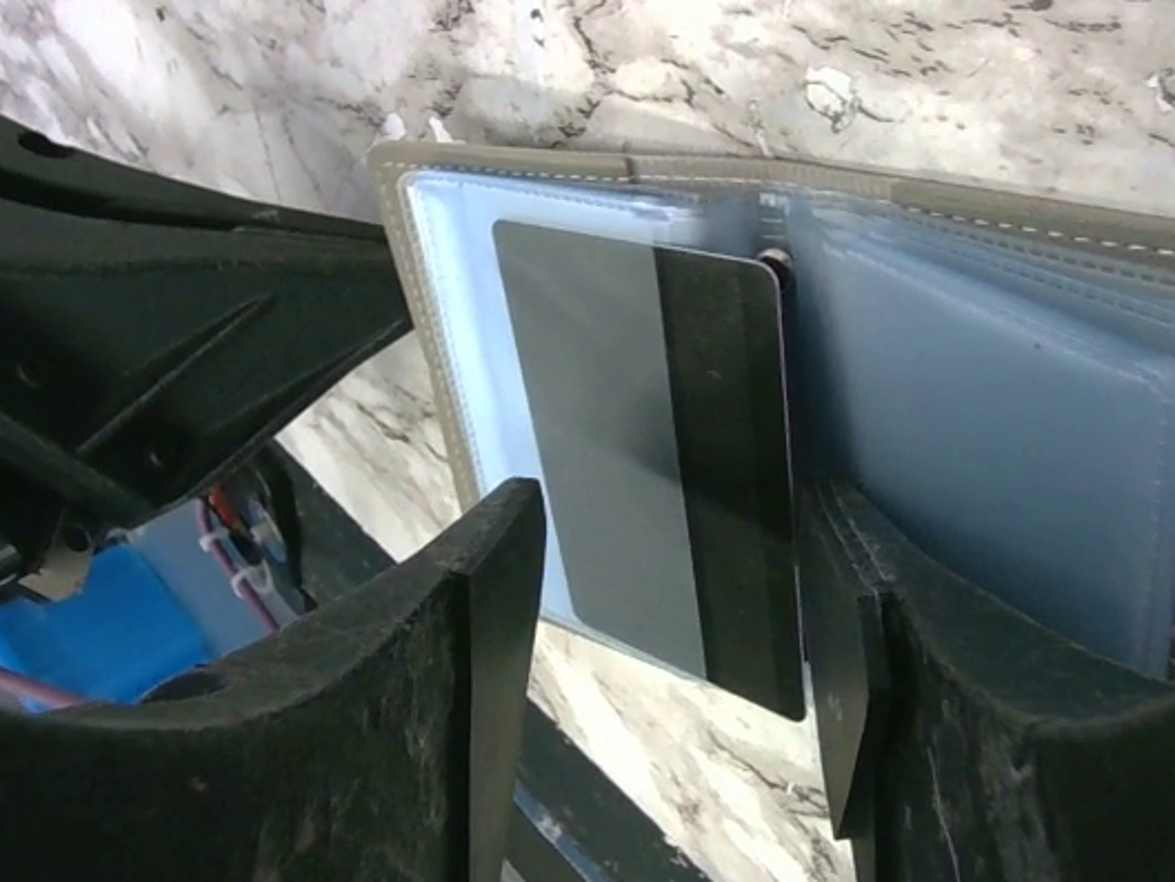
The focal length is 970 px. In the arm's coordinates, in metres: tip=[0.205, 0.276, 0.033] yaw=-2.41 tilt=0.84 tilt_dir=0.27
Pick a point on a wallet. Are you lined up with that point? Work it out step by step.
Wallet: pixel (1107, 387)
Spot straight below the gripper: (694, 483)
Offset right in the picture ≈ 0.057 m
Offset up in the picture ≈ 0.040 m
Picture right, in the arm's axes = (cos(yaw), sin(yaw)) = (cos(-2.41), sin(-2.41)) = (-0.744, -0.668)
Picture up, in the arm's axes = (-sin(yaw), cos(yaw)) = (0.668, -0.744)
Move = offset right × picture right + offset up × picture up = 0.057 × (-0.744, -0.668) + 0.040 × (0.668, -0.744) = (-0.016, -0.068) m
New position = tip + move = (0.205, 0.276) + (-0.016, -0.068) = (0.189, 0.208) m
Length of the move = √((-0.016)² + (-0.068)²) = 0.070 m
Lined up (within 0.02 m)? 0.070 ≥ 0.02, so no
